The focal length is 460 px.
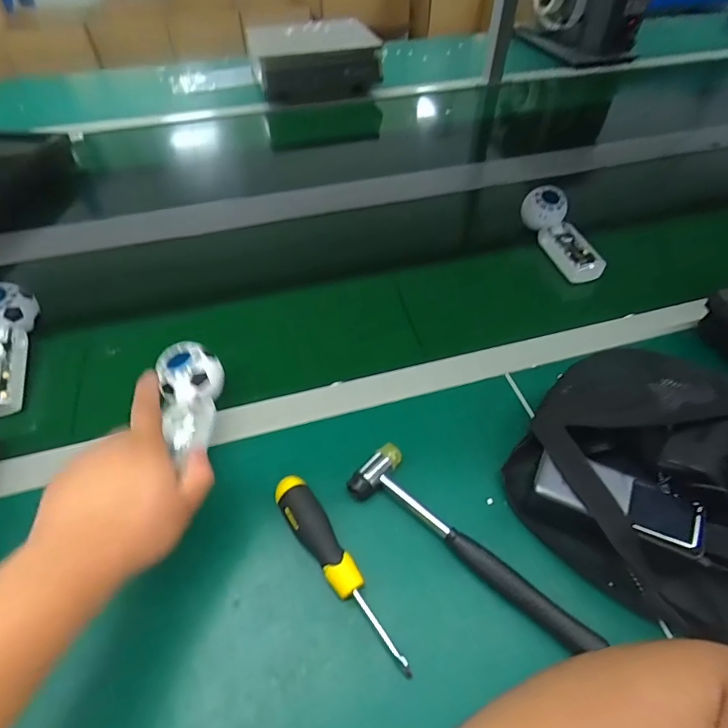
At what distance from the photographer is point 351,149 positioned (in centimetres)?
116.8

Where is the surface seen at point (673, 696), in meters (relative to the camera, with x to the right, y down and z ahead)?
(0.177, 0.190, 0.260)

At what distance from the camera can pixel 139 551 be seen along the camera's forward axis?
11.96 inches

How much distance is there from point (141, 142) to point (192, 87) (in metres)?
1.27

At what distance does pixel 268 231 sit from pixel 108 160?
6.370 feet

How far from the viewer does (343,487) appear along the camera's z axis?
1.423ft

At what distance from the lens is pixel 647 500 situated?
37.3 centimetres

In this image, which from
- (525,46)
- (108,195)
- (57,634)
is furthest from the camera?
(108,195)

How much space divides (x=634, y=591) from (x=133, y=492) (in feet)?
1.29

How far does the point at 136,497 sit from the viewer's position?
313 millimetres

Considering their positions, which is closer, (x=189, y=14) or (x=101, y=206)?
(x=189, y=14)

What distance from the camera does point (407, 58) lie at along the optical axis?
4.071 ft

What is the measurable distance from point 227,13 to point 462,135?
55.90 inches

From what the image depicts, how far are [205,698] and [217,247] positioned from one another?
66.8cm

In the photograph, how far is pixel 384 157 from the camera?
116.6cm

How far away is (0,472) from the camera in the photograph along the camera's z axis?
45.9 cm

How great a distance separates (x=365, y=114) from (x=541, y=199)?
0.62m

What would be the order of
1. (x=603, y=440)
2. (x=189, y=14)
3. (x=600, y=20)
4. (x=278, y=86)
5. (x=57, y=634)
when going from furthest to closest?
(x=189, y=14), (x=600, y=20), (x=278, y=86), (x=603, y=440), (x=57, y=634)

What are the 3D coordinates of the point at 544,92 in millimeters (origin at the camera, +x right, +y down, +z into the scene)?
(536, -809, 1355)

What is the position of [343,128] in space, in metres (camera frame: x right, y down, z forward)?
(-0.050, -0.582, 1.126)

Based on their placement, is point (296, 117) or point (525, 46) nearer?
point (296, 117)

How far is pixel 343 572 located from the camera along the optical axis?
37.6cm
